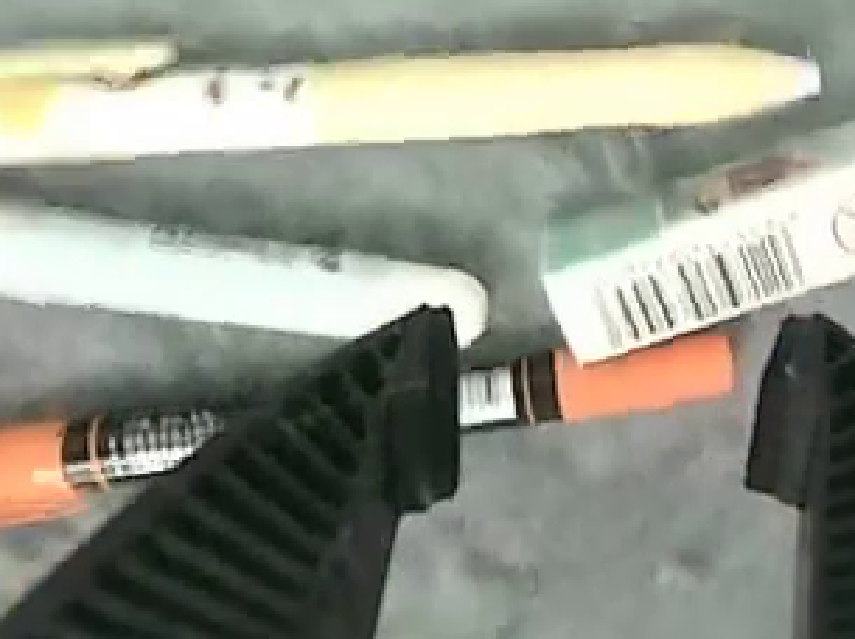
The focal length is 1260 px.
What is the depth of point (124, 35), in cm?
18.0
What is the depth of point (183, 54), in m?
0.181
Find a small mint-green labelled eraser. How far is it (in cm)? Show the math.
Pixel: (763, 234)
Endpoints: (743, 161), (789, 299)
Size in pixels = √((789 - 743)² + (299 - 161)²) = 145 px
Real size ≈ 2.0 cm
Depth = focal length × real size / size in pixels = 1260 × 2.0 / 145 = 17.4 cm
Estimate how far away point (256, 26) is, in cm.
17.9
